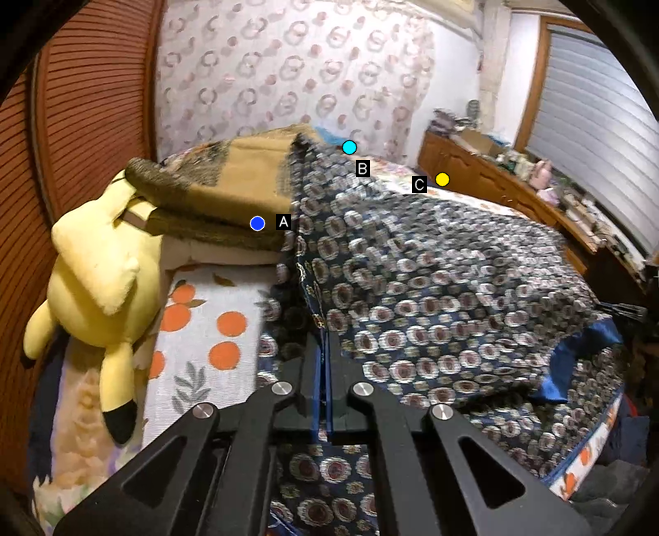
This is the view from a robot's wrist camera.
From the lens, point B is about 1.7 metres away.
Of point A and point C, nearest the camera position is point A.
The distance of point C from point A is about 2.0 metres.
